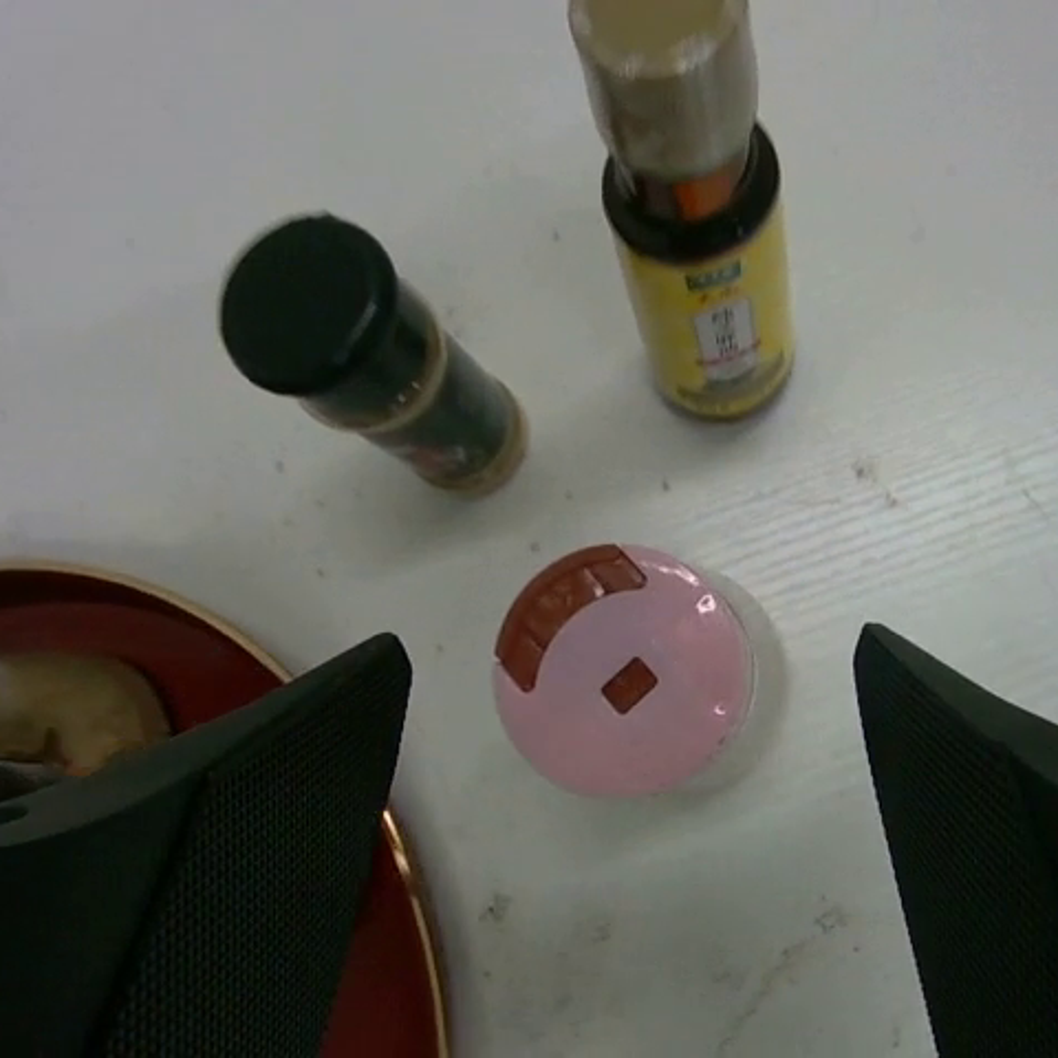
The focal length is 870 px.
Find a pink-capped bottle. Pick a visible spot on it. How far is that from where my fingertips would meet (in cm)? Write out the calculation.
Where the fingertips would meet: at (629, 649), depth ≈ 14.9 cm
Pink-capped bottle: at (622, 666), depth ≈ 15.8 cm
Forward = object depth − fingertip depth = 15.8 − 14.9 = 0.9 cm
Right of the fingertips ≈ -0.2 cm
Down from the fingertips ≈ 0.4 cm
Total distance = √(forward² + right² + down²) = √(0.9² + (-0.2)² + 0.4²) = 1.0 cm
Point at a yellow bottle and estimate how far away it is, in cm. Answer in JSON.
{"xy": [699, 221], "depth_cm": 17.0}
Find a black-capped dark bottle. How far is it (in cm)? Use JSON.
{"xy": [358, 353], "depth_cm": 18.3}
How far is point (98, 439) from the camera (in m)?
0.31
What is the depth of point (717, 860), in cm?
25.1
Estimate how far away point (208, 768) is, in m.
0.09
